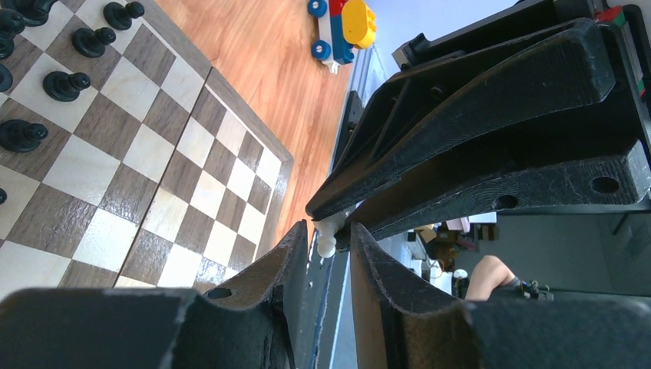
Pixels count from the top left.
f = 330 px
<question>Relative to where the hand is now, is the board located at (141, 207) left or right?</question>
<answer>left</answer>
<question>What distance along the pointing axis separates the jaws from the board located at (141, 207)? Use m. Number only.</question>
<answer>0.044</answer>
